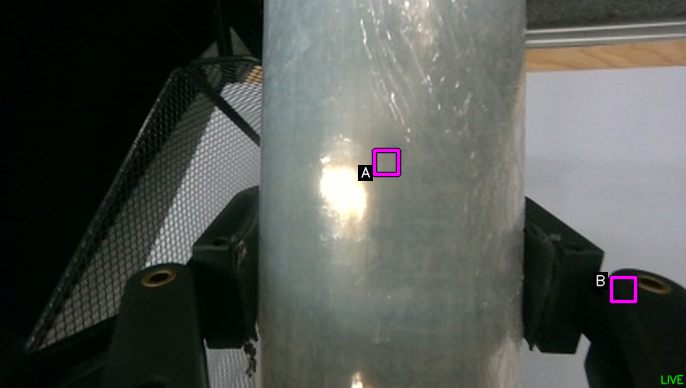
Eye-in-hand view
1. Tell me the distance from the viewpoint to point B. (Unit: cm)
Around 6.3 centimetres
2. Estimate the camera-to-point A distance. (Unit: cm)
Around 6.4 centimetres
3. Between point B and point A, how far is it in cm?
Around 4.9 centimetres
